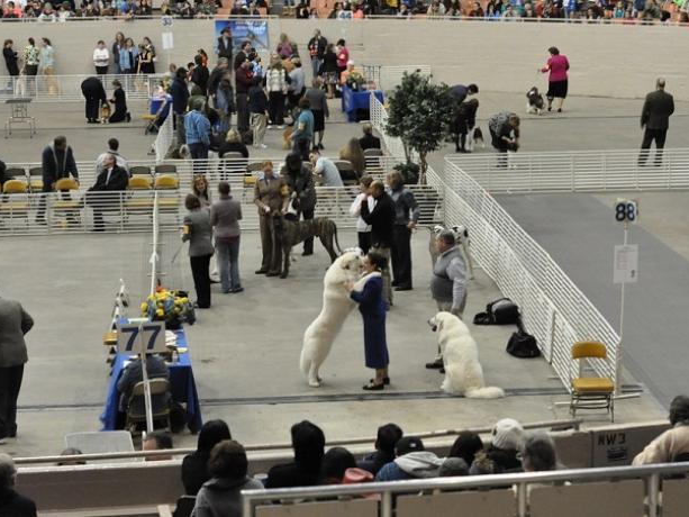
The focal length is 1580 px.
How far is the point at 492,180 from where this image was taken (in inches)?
1018

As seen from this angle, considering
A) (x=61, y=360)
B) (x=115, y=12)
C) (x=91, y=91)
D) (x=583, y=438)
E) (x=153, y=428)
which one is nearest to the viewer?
(x=583, y=438)

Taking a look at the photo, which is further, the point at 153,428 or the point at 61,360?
the point at 61,360

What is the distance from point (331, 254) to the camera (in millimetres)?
20328

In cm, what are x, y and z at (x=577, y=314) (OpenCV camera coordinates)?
(242, 58, 1637)

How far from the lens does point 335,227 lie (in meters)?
20.4

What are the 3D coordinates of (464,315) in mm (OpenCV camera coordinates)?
(1410, 666, 18483)

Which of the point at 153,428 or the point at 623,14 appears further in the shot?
the point at 623,14

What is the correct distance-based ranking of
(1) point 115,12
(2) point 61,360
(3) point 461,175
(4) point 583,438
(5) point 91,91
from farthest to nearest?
(1) point 115,12 → (5) point 91,91 → (3) point 461,175 → (2) point 61,360 → (4) point 583,438

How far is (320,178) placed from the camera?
22938 mm

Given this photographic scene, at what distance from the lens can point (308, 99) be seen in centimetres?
2795

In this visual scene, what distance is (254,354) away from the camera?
1713 cm

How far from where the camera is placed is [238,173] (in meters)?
25.1

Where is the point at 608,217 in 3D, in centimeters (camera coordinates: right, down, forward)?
(402, -62, 2400)

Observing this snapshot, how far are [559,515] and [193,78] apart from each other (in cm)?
2524

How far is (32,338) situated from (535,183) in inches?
428

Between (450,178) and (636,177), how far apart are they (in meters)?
3.79

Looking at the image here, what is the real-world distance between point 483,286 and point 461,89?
34.6ft

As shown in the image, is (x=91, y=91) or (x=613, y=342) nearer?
(x=613, y=342)

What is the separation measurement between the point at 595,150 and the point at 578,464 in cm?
1860

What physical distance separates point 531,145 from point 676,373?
14707mm

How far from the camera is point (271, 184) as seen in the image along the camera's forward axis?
2000 cm

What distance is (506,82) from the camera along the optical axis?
1509 inches
